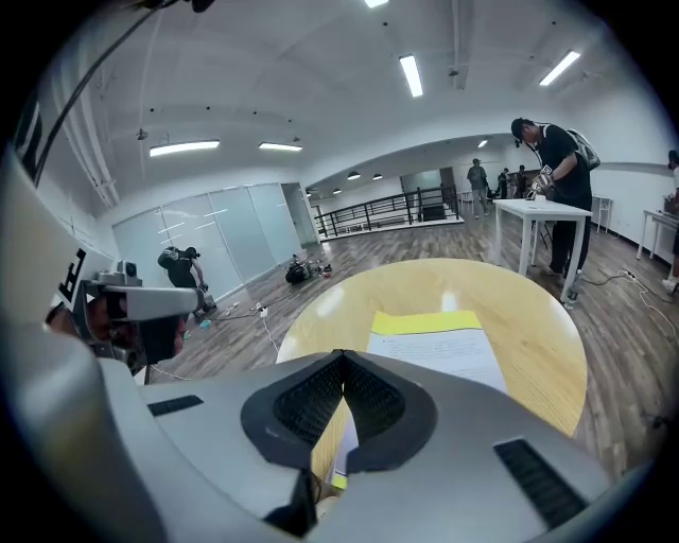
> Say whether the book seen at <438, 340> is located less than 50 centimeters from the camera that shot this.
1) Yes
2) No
1
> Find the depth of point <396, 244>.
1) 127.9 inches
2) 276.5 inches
1
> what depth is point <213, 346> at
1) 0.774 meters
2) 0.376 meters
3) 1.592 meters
3
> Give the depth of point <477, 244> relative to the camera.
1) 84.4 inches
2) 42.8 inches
1
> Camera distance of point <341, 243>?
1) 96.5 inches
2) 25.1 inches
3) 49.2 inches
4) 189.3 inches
4
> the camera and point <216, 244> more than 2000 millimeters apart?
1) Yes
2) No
1
